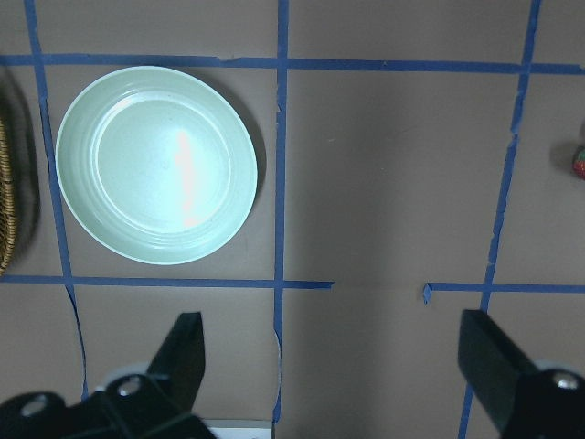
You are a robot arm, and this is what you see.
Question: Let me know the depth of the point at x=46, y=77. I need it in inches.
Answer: ~16.6 inches

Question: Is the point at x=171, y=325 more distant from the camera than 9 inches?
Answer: Yes

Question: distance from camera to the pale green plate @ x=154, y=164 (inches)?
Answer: ~17.4 inches

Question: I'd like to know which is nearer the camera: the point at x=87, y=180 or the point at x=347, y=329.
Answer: The point at x=87, y=180

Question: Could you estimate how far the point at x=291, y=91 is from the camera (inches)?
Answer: ~16.8 inches

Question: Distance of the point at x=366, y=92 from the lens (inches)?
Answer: ~16.8 inches

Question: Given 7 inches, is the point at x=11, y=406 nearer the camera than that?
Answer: Yes

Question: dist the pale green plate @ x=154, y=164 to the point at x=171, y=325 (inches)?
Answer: ~7.6 inches

